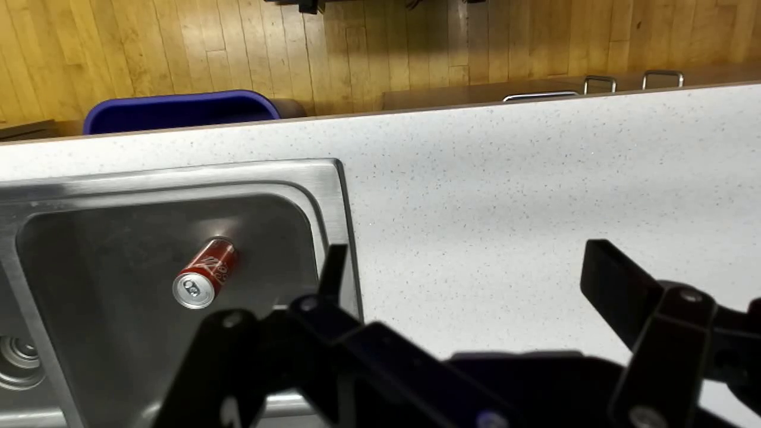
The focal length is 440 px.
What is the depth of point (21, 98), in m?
1.259
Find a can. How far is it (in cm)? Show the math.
Pixel: (208, 270)
Edge pixels: (190, 262), (222, 285)
Size in the image = sqrt((222 - 190)^2 + (285 - 262)^2) = 39 px
Actual size: about 5.2 cm
Depth = focal length * actual size / size in the image = 440 * 5.2 / 39 = 58.7 cm
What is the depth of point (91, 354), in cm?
62.2
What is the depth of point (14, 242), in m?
0.493
